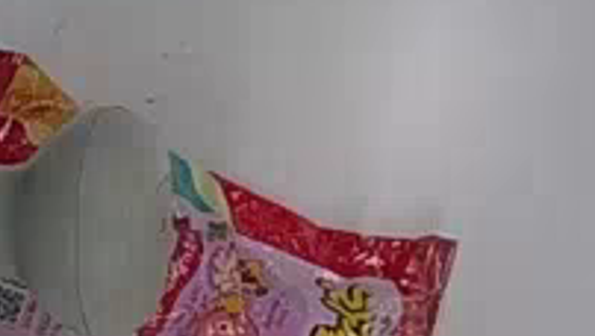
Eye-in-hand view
The spot at pixel 469,225 is at a depth of 0.386 m.
The direct distance between the spot at pixel 163,84 and the spot at pixel 393,98 works out to 0.133 m.
In this image, the depth of the spot at pixel 163,84 is roughly 0.304 m.
The distance from the camera to the spot at pixel 446,316 is 0.370 m.
From the look of it, the spot at pixel 525,272 is 0.402 m from the camera.
